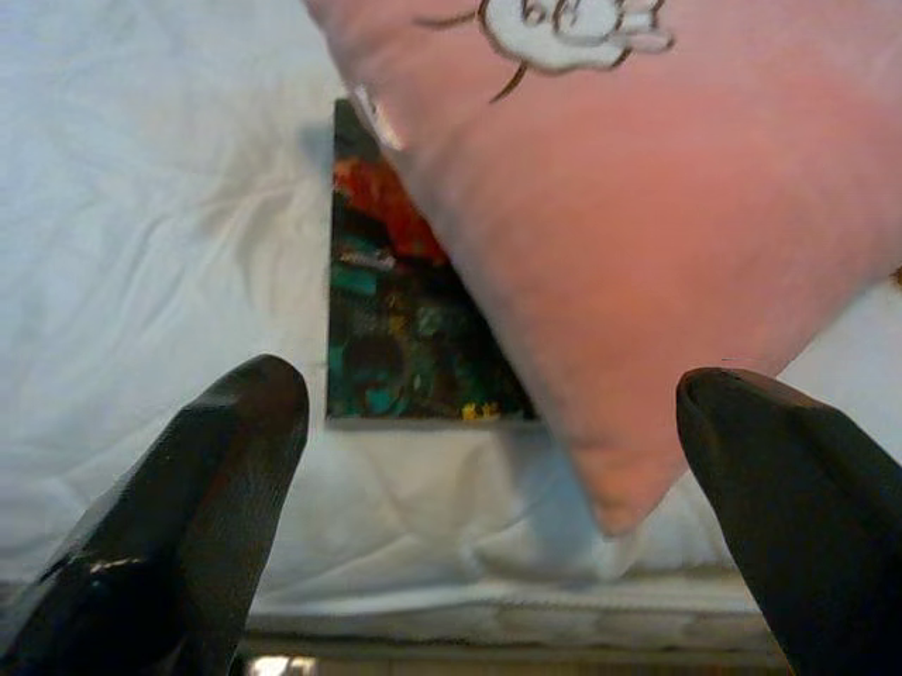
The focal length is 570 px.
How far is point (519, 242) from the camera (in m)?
0.223
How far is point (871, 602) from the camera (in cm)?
6.1
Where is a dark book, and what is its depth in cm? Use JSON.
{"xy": [402, 340], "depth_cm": 29.5}
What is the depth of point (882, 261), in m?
0.258
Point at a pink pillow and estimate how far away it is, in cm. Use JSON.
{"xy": [661, 213], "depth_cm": 21.3}
